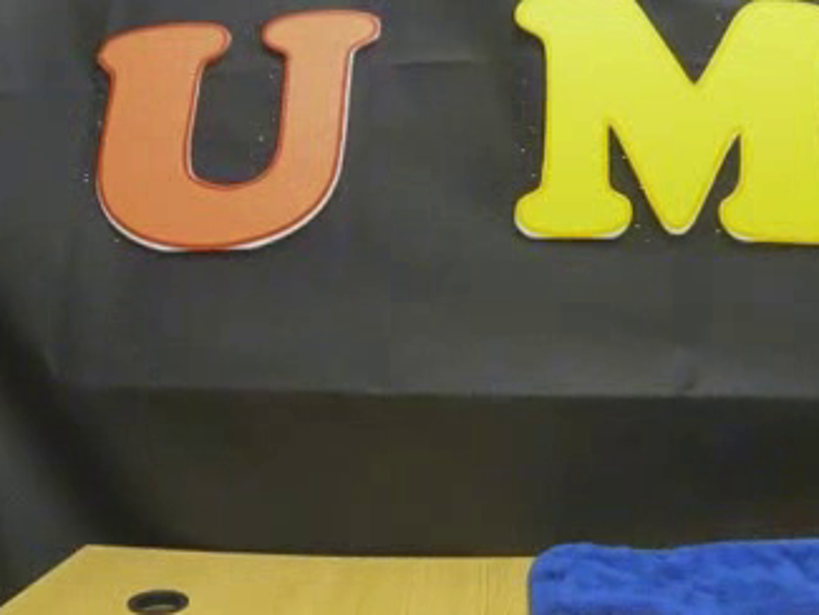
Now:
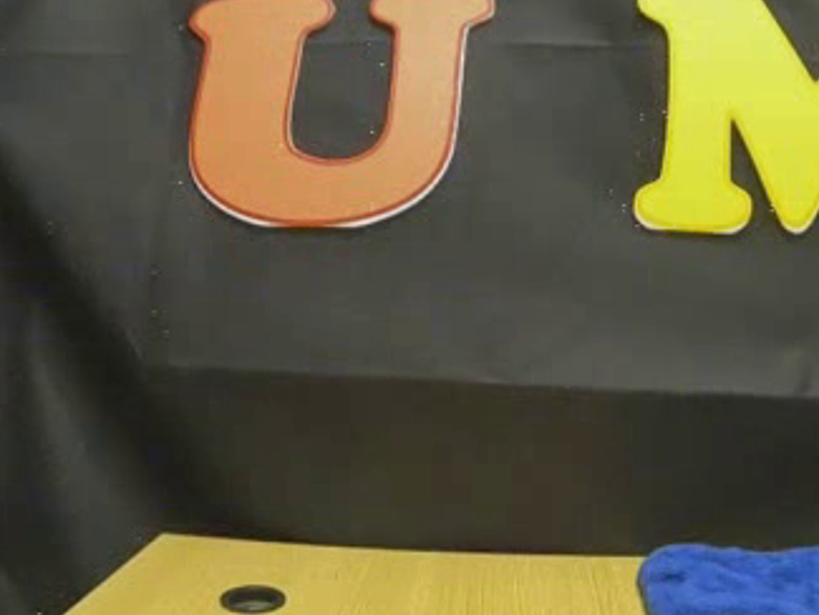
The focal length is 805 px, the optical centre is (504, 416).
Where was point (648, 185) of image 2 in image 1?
[529, 194]
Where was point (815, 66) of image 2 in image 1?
[693, 68]
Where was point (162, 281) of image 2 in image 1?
[76, 305]
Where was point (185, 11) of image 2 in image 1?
[93, 46]
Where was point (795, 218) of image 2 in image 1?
[676, 219]
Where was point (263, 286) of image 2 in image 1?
[167, 308]
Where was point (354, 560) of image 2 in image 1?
[259, 566]
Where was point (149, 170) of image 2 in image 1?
[63, 200]
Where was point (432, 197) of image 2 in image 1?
[322, 216]
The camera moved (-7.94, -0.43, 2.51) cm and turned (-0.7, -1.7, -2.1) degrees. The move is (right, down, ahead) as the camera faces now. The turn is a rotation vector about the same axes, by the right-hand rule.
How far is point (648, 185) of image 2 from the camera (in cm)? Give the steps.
Same point in image 1: (529, 194)
Lens distortion: too large to triangulate
Estimated depth ~ 70.3 cm
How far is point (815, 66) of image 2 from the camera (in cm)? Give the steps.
Same point in image 1: (693, 68)
Lens distortion: too large to triangulate
Estimated depth ~ 67.7 cm
